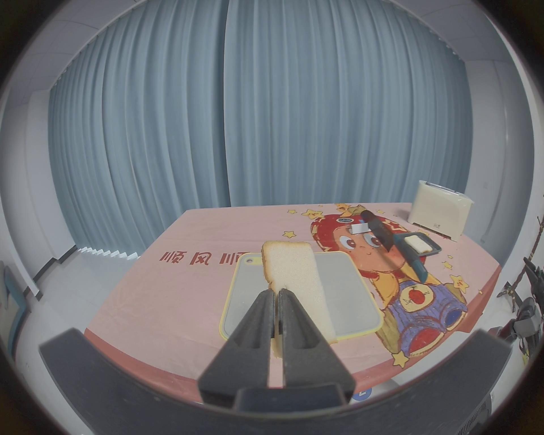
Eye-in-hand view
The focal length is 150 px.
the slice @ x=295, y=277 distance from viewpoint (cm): 9.2
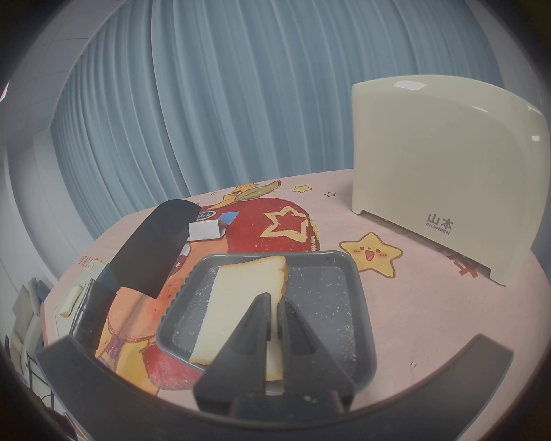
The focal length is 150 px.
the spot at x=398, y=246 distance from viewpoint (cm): 12.7
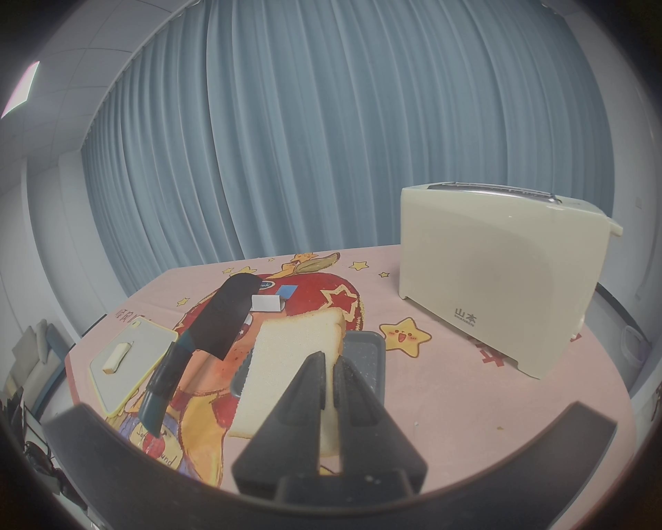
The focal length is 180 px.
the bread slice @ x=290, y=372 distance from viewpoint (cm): 8.8
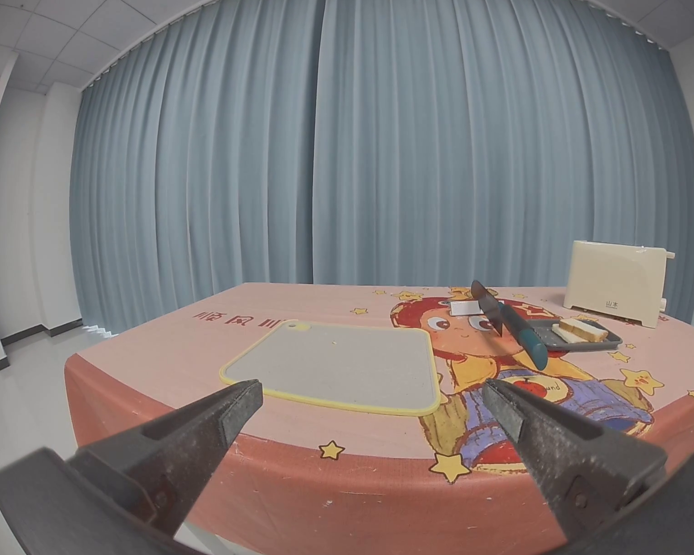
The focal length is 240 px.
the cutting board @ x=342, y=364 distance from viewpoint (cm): 29.5
